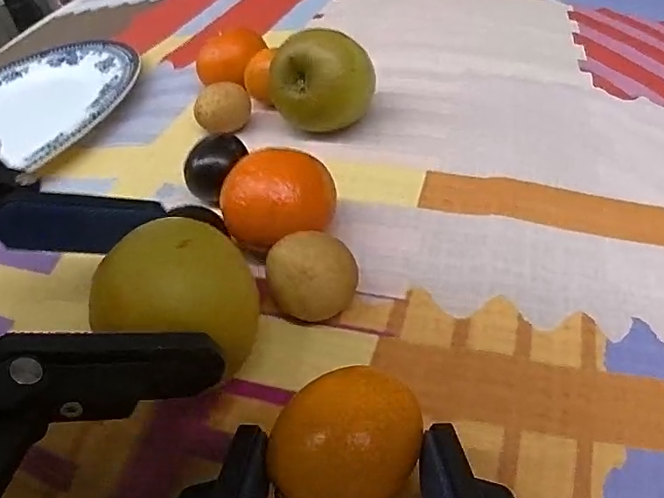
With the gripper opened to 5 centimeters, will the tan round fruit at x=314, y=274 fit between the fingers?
yes
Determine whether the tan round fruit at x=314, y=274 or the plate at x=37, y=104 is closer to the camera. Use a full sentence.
Between the tan round fruit at x=314, y=274 and the plate at x=37, y=104, the lens is nearest to the tan round fruit.
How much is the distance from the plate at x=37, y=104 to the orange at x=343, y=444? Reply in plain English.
Straight-line distance, the plate at x=37, y=104 to the orange at x=343, y=444: 33.5 centimeters.
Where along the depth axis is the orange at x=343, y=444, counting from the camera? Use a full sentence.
The orange at x=343, y=444 has a depth from the camera of 10.7 centimeters.
